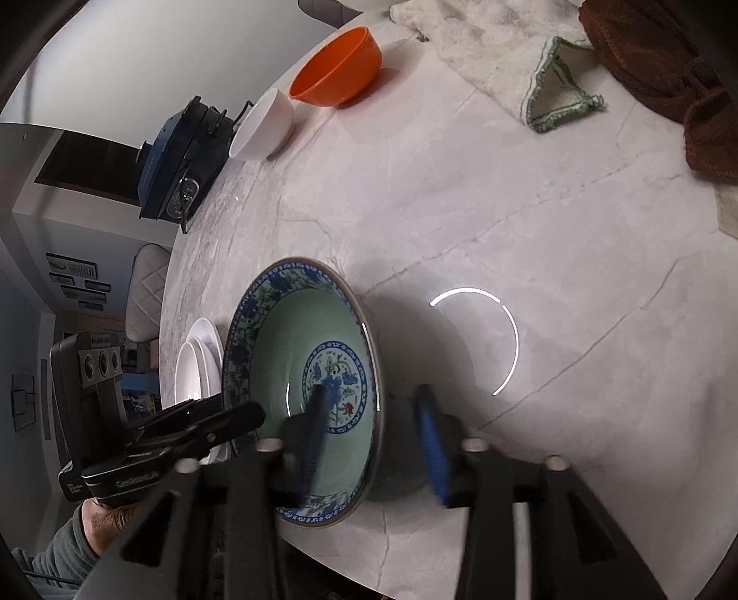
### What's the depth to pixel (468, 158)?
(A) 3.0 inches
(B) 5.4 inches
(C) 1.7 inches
(B) 5.4 inches

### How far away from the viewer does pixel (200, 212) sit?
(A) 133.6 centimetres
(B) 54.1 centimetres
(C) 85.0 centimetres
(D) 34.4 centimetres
(B) 54.1 centimetres

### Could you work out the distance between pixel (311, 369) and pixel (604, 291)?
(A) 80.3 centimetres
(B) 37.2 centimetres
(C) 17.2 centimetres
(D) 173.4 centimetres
(C) 17.2 centimetres

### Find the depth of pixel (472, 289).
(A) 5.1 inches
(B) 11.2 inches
(A) 5.1 inches

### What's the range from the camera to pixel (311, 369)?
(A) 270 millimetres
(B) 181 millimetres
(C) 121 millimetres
(B) 181 millimetres

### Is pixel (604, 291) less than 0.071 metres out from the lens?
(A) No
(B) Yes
(A) No

